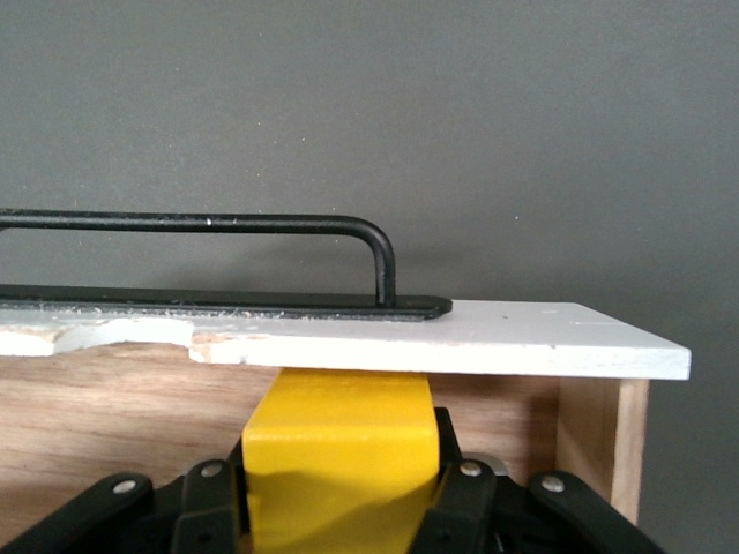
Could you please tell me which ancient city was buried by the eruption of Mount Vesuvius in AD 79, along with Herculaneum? Pompeii was buried by that eruption.
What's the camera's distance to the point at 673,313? 30.4 cm
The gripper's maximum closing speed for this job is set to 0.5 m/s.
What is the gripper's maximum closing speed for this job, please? 0.5 m/s
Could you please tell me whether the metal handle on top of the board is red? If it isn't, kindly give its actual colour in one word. Black.
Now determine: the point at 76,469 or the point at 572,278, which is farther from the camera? the point at 572,278
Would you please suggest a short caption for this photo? Gripper at work by a wooden box
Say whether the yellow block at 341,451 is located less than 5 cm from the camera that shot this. no
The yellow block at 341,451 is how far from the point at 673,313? 29.1 cm
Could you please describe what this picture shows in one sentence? A yellow block sits between black gripper fingers, in front of a wooden box with a chipped white top and a black handle, against a grey background.
